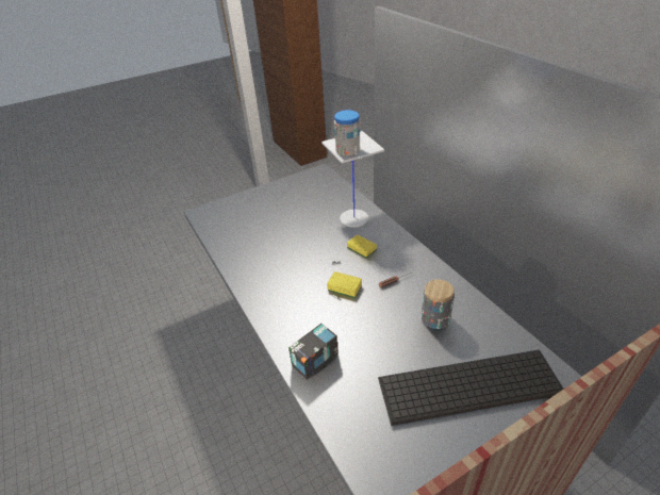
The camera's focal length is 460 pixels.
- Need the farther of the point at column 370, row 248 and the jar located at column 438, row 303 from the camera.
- The point at column 370, row 248.
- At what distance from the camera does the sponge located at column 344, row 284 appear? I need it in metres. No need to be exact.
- 1.4 meters.
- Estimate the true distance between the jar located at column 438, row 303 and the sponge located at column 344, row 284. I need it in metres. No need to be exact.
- 0.3 meters.
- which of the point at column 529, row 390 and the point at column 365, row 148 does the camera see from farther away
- The point at column 365, row 148.
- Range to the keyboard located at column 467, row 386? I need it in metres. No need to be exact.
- 1.1 meters.
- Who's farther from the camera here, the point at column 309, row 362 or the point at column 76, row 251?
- The point at column 76, row 251.
